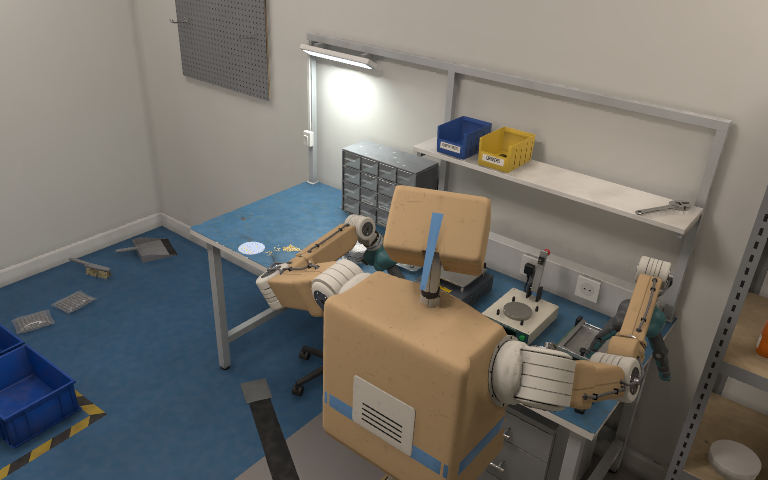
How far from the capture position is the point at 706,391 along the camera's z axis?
1.833 m

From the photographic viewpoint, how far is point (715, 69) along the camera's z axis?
1.942 metres

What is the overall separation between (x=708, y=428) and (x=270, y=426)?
1695 mm

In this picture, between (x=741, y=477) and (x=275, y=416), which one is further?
(x=275, y=416)

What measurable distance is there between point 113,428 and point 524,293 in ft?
5.932

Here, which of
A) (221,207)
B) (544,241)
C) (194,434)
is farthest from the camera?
(221,207)

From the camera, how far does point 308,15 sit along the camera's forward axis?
9.491ft

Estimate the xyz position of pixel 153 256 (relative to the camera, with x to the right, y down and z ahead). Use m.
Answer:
(-1.409, 0.101, 3.947)

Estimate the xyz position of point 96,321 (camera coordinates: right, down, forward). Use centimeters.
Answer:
(-150.9, 42.8, 339.0)

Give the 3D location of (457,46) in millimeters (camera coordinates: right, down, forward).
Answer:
(281, -740, 2470)

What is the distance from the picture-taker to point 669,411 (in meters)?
2.444

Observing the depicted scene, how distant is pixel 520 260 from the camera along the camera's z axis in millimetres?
2425

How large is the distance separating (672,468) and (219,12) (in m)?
2.802

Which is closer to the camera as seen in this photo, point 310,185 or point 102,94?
point 310,185

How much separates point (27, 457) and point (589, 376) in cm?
235.3

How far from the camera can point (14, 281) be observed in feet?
12.088

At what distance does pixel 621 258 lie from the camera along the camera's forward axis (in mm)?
2349

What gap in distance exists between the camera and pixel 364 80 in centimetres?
282.0

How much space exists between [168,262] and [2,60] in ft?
4.558

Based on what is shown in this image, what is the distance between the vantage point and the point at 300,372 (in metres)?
3.097

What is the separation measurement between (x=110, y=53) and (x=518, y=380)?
3.404 m

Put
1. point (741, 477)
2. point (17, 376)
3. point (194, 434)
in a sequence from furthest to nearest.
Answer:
point (17, 376) > point (194, 434) > point (741, 477)

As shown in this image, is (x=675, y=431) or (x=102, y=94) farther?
(x=102, y=94)
